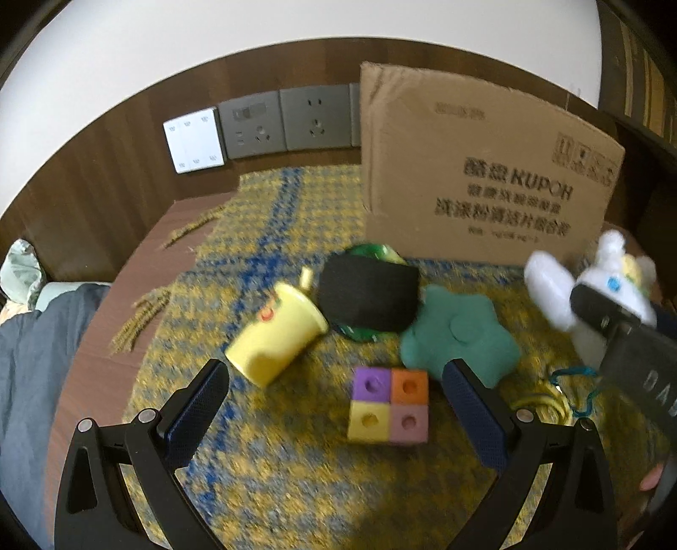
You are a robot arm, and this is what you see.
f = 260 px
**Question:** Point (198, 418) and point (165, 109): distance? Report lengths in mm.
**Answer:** Around 395 millimetres, point to point.

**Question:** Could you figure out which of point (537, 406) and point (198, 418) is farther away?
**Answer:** Point (537, 406) sits farther back.

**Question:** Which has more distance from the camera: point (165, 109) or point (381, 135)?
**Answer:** I think point (165, 109).

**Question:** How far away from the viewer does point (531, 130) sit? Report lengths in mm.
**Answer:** About 111 millimetres from the camera.

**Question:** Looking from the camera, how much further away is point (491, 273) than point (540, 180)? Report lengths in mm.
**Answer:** Roughly 63 millimetres farther from the camera.

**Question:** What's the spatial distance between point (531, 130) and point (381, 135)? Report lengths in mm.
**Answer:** Just about 104 millimetres.

